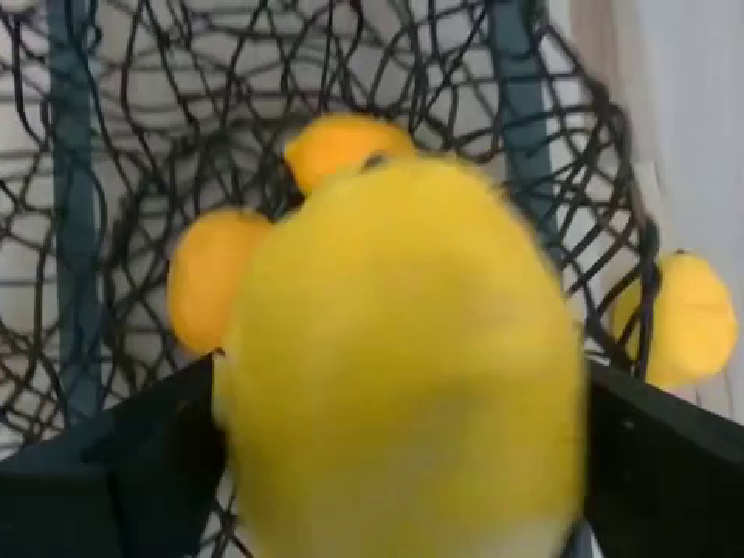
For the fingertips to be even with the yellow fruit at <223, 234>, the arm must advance 4.8in.
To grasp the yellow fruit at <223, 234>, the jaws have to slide left.
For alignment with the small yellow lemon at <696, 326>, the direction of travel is right.
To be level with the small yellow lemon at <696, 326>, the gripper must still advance 4.8in.
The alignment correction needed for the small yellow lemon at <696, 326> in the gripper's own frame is 6.3in right and 1.9in down.
